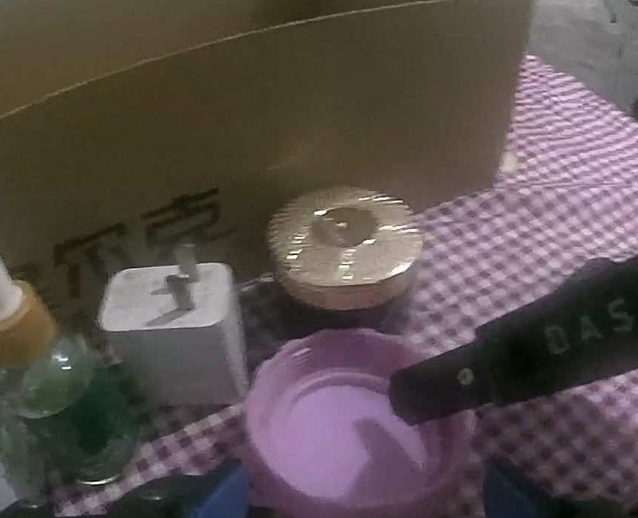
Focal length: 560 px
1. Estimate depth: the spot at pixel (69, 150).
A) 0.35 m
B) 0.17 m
B
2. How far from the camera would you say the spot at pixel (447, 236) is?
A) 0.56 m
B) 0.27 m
B
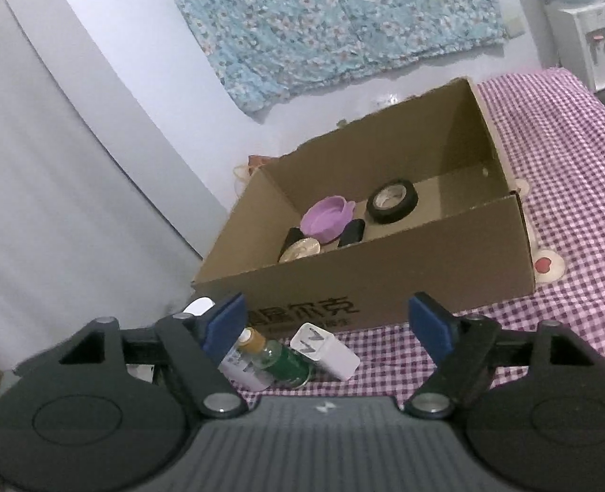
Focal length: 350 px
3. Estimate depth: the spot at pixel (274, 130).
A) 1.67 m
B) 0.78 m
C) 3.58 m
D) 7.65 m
A
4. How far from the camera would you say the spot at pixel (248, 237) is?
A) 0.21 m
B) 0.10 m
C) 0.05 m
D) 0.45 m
D
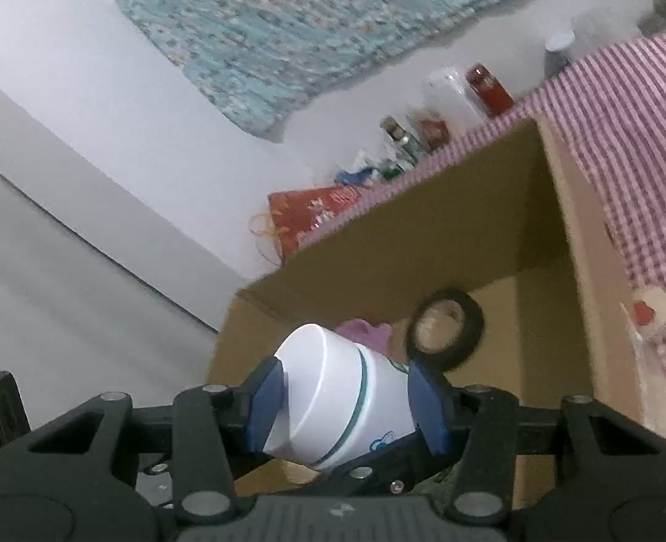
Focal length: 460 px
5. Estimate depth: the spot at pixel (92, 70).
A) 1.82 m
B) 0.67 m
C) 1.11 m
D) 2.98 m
C
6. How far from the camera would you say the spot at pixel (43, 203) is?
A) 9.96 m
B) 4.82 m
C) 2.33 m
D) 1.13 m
D
